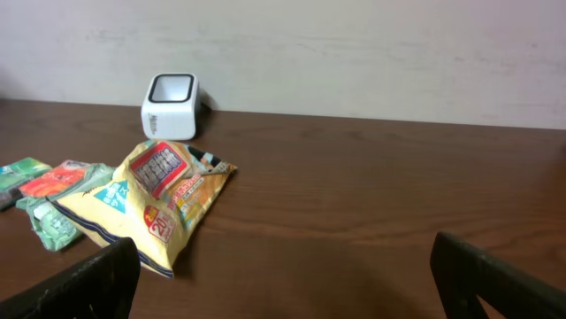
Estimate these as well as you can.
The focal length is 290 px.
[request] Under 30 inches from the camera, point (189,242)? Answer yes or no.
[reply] Yes
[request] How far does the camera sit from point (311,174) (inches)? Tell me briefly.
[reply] Close to 16.6 inches.
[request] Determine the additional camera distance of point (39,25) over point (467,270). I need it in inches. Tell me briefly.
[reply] My estimate is 18.5 inches.
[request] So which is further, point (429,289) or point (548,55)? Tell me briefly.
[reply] Point (548,55).
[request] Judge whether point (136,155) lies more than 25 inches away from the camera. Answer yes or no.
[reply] No
